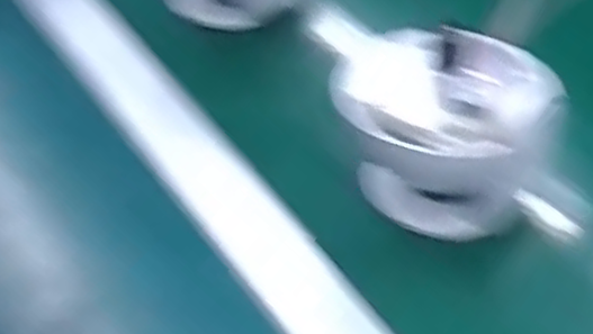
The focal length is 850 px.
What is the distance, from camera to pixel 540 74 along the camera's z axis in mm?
469

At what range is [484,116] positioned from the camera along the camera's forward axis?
441 mm

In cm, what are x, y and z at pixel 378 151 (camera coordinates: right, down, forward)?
(5.2, -1.0, 53.2)

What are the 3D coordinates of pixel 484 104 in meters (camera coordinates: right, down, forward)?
(0.099, -0.033, 0.438)

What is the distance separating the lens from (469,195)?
0.49 metres

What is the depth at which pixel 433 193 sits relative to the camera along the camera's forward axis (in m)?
0.50

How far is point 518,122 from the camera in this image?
0.44m

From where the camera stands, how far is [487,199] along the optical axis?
0.49m

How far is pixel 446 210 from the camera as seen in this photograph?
0.50 m

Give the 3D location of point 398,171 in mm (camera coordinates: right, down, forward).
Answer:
(65, 3, 526)

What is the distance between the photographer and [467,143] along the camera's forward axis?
1.454 ft

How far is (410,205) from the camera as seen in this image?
51.6 centimetres

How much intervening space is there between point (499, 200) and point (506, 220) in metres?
0.02
